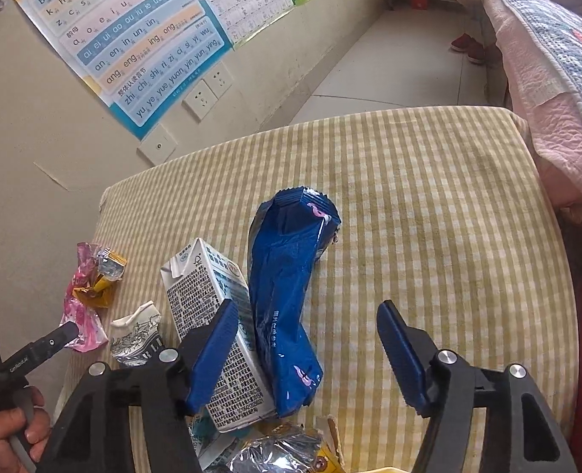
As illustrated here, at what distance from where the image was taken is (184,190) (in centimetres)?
26.9

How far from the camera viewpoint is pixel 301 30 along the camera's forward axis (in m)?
0.81

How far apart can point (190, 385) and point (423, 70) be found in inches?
50.02

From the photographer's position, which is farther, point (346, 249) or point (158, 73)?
point (158, 73)

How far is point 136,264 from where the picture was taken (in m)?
0.25

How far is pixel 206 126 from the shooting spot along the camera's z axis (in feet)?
2.24

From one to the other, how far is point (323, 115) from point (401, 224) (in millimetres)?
888

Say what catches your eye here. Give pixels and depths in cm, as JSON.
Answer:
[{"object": "milk carton", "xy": [235, 382], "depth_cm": 11.0}]

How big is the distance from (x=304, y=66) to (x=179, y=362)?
44.37 inches

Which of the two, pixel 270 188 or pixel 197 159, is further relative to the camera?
pixel 197 159

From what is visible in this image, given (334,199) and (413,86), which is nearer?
(334,199)

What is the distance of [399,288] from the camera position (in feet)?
0.49

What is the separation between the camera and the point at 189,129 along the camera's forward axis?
0.64 meters

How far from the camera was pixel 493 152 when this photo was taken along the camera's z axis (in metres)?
0.16

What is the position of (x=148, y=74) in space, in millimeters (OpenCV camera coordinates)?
(-351, -389, 473)

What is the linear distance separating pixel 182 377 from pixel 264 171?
196 mm

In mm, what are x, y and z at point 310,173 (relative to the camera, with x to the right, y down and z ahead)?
(16, -53, 214)

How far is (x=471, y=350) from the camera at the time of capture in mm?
116
